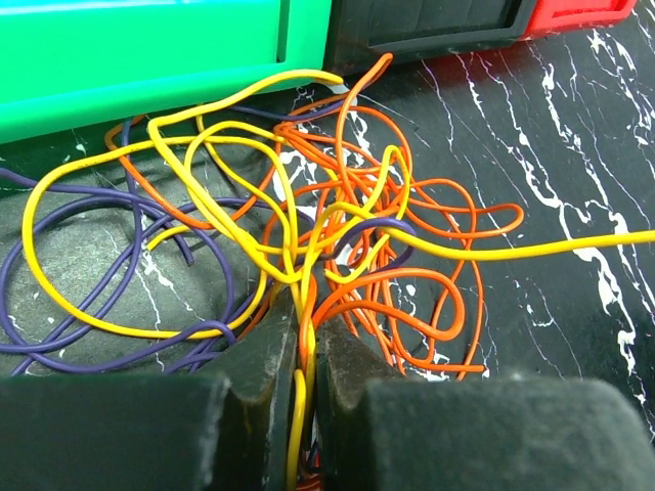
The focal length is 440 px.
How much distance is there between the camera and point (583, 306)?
238mm

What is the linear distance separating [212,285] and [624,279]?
24.6 cm

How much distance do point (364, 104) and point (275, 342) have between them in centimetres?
12.5

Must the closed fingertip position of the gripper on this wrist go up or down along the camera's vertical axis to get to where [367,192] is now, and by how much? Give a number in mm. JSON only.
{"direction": "up", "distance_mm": 38}

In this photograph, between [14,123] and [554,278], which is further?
[554,278]

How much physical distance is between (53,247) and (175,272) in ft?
0.11

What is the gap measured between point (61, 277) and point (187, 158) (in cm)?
5.0

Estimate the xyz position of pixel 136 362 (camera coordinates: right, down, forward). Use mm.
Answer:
(-54, 33, 122)

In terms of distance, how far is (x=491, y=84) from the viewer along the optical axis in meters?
0.24

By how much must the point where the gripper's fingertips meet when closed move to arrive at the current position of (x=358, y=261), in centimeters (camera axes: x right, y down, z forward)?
(1.9, -1.4, 0.5)

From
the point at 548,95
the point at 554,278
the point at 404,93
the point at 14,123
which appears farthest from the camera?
the point at 548,95

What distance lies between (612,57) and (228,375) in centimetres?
36.7

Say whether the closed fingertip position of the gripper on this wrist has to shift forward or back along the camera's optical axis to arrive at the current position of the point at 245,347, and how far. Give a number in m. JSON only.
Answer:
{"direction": "back", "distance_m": 0.052}

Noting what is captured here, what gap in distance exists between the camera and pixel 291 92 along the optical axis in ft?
0.56

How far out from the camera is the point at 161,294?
0.13 meters

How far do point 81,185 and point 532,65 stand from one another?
255 mm

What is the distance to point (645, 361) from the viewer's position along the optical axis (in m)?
0.26

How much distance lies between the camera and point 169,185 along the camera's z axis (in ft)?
0.46

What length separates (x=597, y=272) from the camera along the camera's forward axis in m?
0.25

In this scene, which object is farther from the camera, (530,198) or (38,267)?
(530,198)

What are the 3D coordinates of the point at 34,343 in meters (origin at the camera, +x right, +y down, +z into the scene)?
(-0.076, 0.025, 0.111)

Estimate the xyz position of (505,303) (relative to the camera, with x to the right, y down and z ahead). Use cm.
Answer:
(8.2, 2.7, 20.6)

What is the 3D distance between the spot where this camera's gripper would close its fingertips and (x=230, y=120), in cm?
6.9

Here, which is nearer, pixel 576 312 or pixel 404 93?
pixel 404 93

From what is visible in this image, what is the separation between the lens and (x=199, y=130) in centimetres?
14.7

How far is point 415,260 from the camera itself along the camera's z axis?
0.18 meters

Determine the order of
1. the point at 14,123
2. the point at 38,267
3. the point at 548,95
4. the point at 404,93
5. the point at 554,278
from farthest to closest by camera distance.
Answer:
the point at 548,95
the point at 554,278
the point at 404,93
the point at 38,267
the point at 14,123
